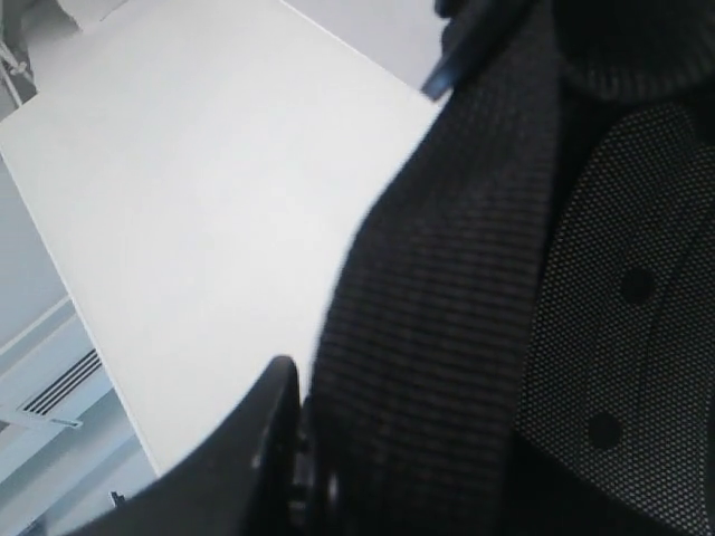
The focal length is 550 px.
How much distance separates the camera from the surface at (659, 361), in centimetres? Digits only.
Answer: 17.2
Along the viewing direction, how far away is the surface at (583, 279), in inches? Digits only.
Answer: 6.7
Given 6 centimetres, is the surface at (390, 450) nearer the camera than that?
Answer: No
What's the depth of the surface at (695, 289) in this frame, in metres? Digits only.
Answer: 0.169
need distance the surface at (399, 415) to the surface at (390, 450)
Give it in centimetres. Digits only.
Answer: 0.5
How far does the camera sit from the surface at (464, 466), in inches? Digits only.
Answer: 3.0
